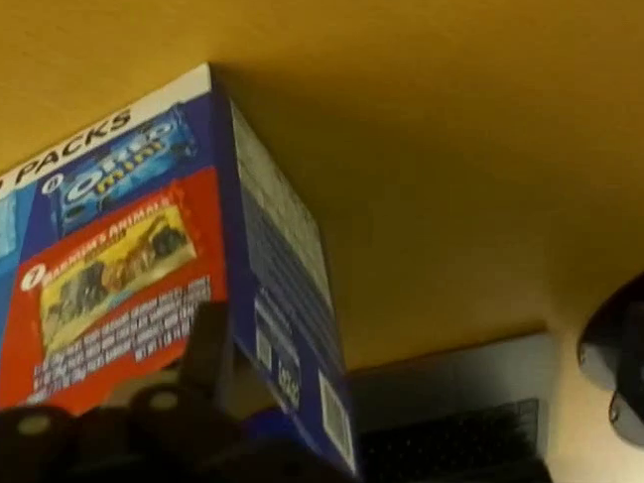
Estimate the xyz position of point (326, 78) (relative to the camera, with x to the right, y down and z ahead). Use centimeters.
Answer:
(0.3, -10.6, 47.0)

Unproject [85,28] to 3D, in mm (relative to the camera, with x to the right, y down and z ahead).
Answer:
(-140, -127, 424)

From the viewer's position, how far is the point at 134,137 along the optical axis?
419 millimetres

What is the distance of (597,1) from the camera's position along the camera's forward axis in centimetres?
45.8

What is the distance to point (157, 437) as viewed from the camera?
0.106 m

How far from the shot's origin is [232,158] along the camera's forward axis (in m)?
0.394

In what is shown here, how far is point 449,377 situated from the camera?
2.178 ft

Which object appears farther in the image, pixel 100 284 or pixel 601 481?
pixel 601 481

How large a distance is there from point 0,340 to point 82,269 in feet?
0.167

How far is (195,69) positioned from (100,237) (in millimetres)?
140

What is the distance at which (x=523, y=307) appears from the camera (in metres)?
0.649

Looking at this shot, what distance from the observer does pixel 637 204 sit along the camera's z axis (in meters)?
0.583

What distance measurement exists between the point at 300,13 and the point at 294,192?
5.22 inches

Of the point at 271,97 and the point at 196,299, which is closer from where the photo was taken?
the point at 196,299

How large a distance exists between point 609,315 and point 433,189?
0.238 meters

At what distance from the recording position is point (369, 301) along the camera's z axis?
615 mm

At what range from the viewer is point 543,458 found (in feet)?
2.572

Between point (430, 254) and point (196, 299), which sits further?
point (430, 254)

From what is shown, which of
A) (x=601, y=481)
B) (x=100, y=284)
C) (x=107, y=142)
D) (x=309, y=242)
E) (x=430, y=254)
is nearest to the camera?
(x=100, y=284)

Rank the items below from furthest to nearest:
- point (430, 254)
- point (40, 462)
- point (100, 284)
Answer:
point (430, 254) > point (100, 284) > point (40, 462)

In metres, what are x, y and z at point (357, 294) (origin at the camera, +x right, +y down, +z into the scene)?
(0.029, 0.044, 0.607)

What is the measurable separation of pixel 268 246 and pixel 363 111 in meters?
0.154

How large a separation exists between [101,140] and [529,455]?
0.560m
